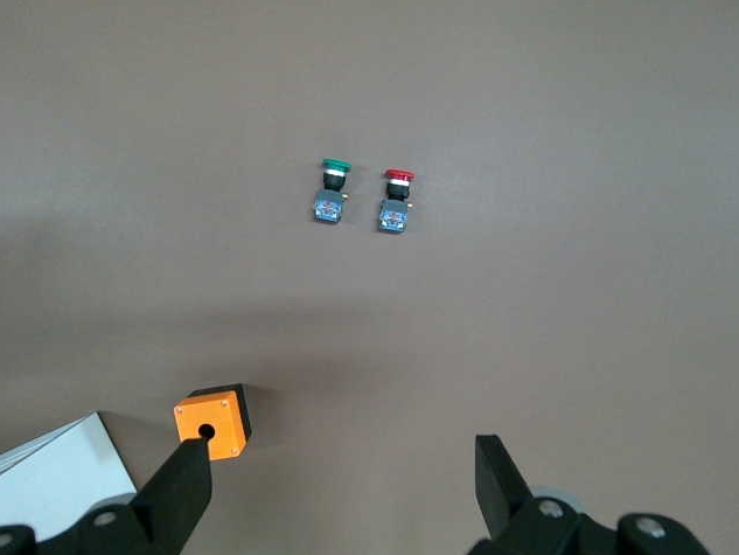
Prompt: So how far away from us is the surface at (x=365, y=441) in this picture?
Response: 64.5 cm

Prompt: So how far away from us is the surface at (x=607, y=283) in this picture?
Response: 61.5 cm

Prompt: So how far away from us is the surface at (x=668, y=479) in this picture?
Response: 64.4 cm

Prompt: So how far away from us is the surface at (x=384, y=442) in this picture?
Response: 64.5 cm

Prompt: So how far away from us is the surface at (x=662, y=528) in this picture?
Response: 9.2 cm

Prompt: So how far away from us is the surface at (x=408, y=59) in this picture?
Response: 58.7 cm

